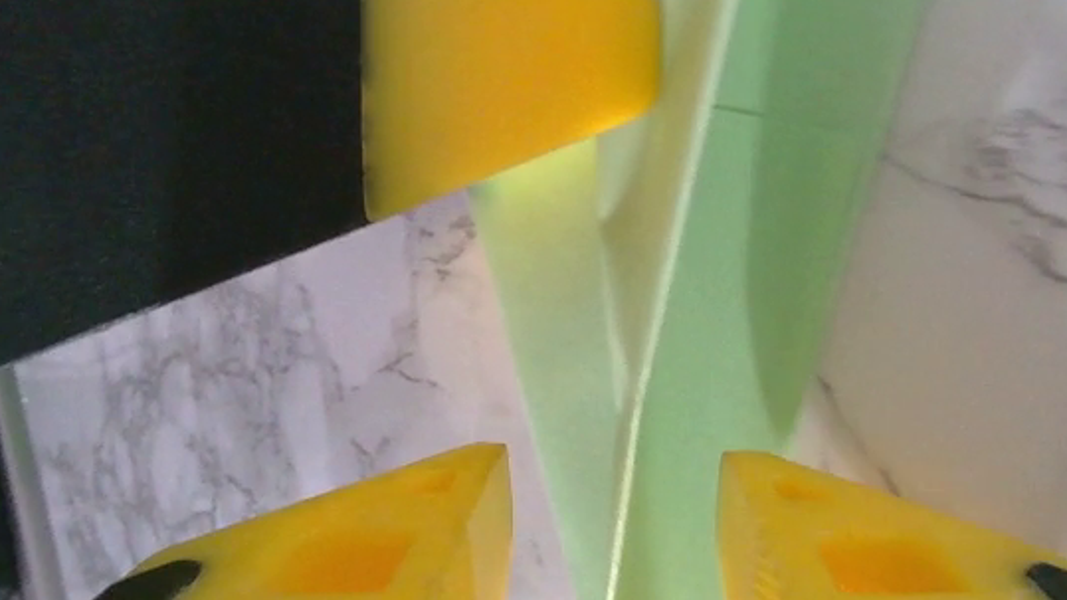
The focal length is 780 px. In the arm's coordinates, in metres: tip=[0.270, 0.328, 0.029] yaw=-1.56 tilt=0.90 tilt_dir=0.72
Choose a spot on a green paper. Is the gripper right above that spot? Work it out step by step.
Green paper: pixel (672, 264)
Where the gripper would land: (697, 471)
Gap right in the image ≈ -0.003 m
Gap up in the image ≈ 0.028 m
Image right, in the arm's axes = (cos(yaw), sin(yaw)) = (cos(-1.56), sin(-1.56)) = (0.011, -1.000)
Image up, in the arm's axes = (-sin(yaw), cos(yaw)) = (1.000, 0.011)
Move = gap right × image right + gap up × image up = -0.003 × (0.011, -1.000) + 0.028 × (1.000, 0.011) = (0.028, 0.003) m
New position = tip + move = (0.270, 0.328) + (0.028, 0.003) = (0.298, 0.331) m
Distance to move = √(0.028² + 0.003²) = 0.028 m
Lined up (within 0.02 m)? 0.028 ≥ 0.02, so no
